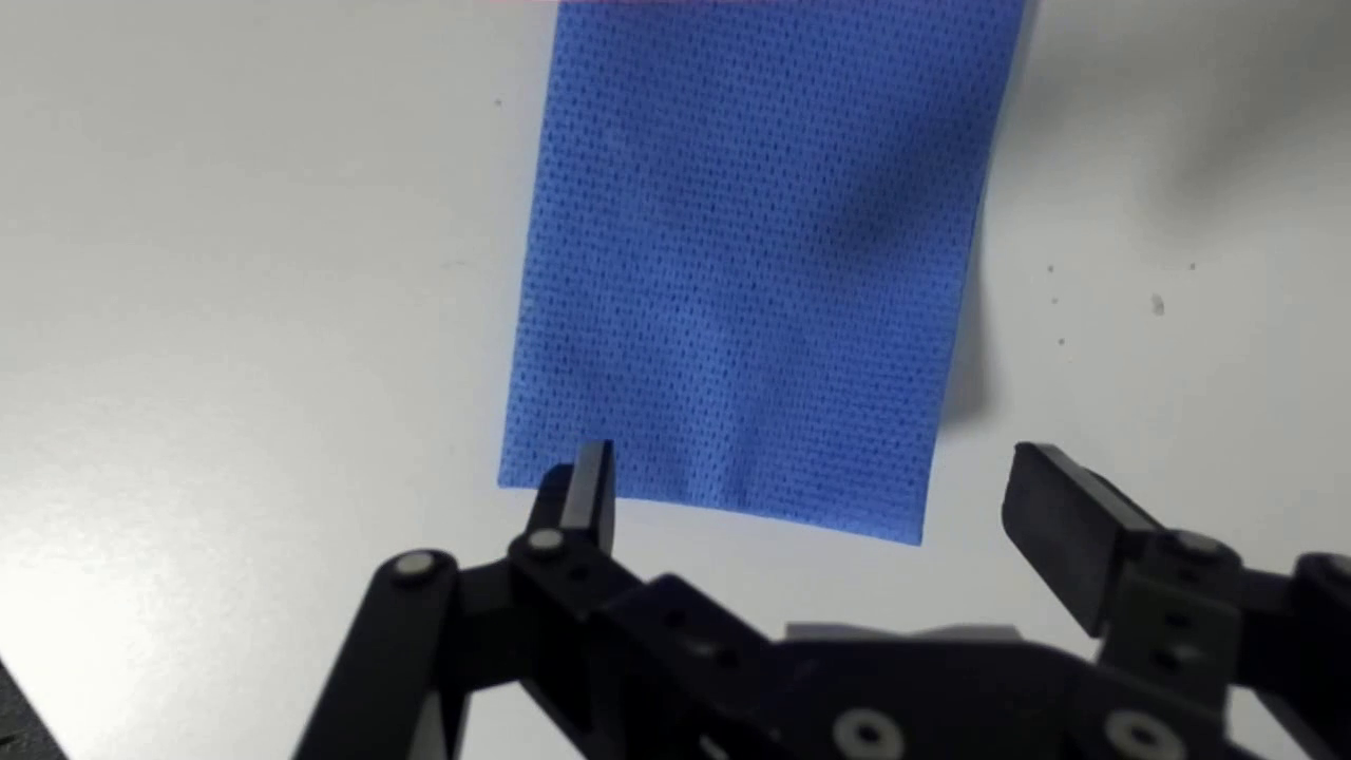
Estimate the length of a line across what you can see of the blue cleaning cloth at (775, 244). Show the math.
Physical size ≈ 13.2 cm
Edges: (533, 211), (965, 271)
Apparent size = √((965 − 533)² + (271 − 211)²) = 436 px
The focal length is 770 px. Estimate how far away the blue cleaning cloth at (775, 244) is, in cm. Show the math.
Depth = focal length × physical size ÷ apparent size = 770 × 13.2 ÷ 436 = 23.3 cm
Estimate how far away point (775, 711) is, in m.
0.079
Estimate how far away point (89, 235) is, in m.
0.216
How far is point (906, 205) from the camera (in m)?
0.235
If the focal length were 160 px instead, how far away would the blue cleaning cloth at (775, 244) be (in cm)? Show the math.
Depth = focal length × physical size ÷ apparent size = 160 × 13.2 ÷ 436 = 4.8 cm
